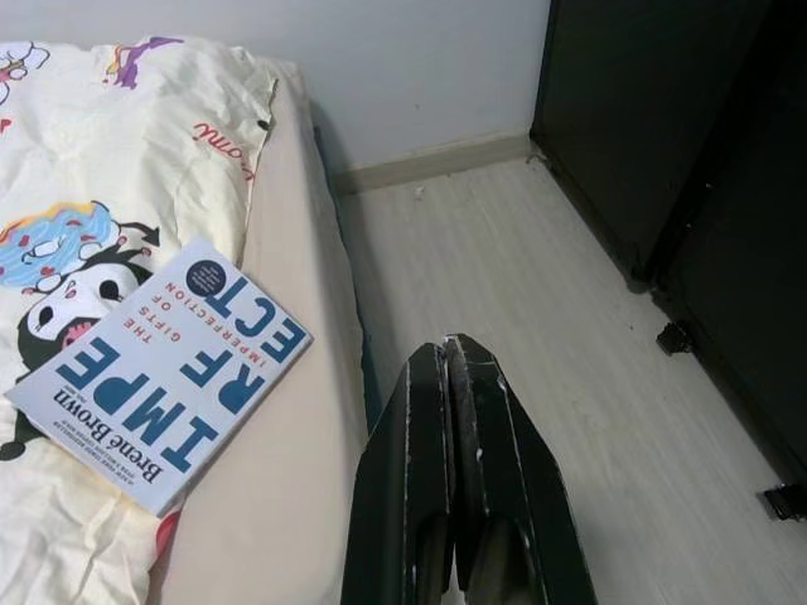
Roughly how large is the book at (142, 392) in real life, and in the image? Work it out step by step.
Real span ~ 20.2 cm
Opposite edges: (82, 461), (245, 275)
Span in the image = sqrt((245 - 82)**2 + (461 - 275)**2) = 247 px
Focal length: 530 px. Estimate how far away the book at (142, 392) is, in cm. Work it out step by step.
Distance = focal length * real span / span in the image = 530 * 20.2 / 247 = 43.3 cm
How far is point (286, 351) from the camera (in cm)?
50.2
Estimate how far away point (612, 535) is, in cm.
77.1
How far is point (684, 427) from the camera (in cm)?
86.0
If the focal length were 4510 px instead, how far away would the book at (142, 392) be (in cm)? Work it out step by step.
Distance = focal length * real span / span in the image = 4510 * 20.2 / 247 = 368.8 cm
